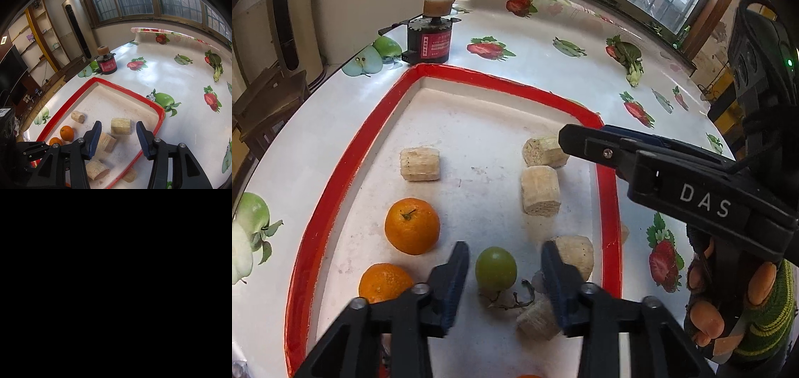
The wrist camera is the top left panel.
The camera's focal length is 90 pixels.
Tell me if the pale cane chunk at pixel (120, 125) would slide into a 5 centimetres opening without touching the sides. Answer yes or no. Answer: Yes.
